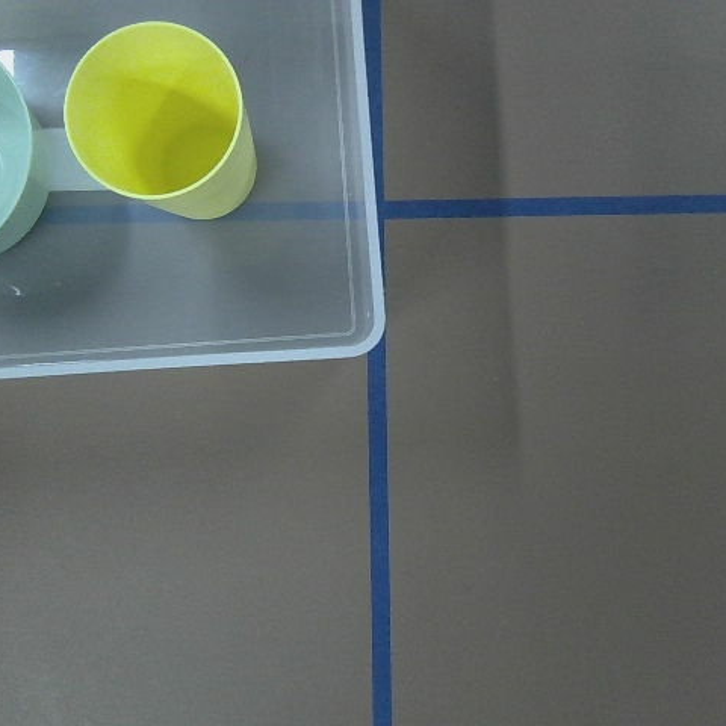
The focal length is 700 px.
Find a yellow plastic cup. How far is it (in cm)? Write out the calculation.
Pixel: (158, 127)
Edge pixels: (137, 198), (197, 32)
Size in the image = √((197 - 137)² + (198 - 32)²) = 177 px
Actual size ≈ 8.3 cm
Depth = focal length × actual size / size in the image = 700 × 8.3 / 177 = 32.8 cm
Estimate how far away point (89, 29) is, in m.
0.386
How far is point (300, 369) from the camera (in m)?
0.377
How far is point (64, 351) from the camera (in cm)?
37.8
